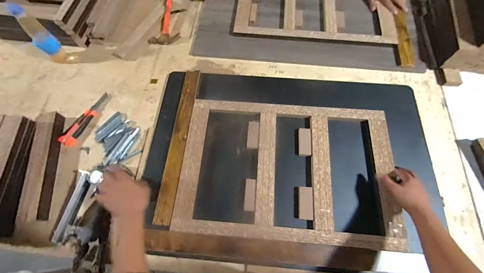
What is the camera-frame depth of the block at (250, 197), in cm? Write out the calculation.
Opposite edges: (251, 178), (248, 211)
Physical size across the view ≈ 8.4 cm
Size in pixels = √((251 − 248)² + (211 − 178)²) = 33 px
Focal length ≈ 220 px
Depth = focal length × physical size ÷ size in pixels = 220 × 8.4 ÷ 33 = 56.0 cm
